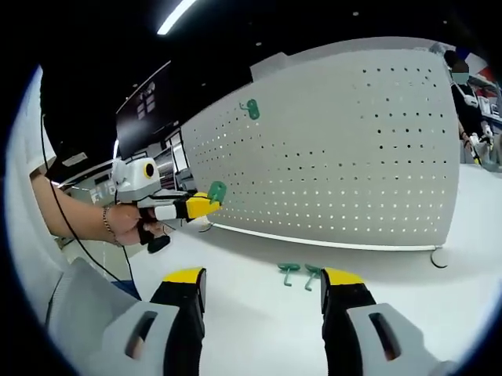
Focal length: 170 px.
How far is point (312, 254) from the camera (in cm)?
32.8
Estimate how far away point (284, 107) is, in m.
0.282
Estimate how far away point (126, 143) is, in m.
0.738
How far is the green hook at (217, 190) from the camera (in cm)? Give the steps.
Real span ≈ 3.2 cm
Endpoints: (213, 202), (221, 181)
Span in pixels = √((221 − 213)² + (202 − 181)²) = 22 px
Depth = focal length × real span ÷ span in pixels = 170 × 3.2 ÷ 22 = 24.7 cm
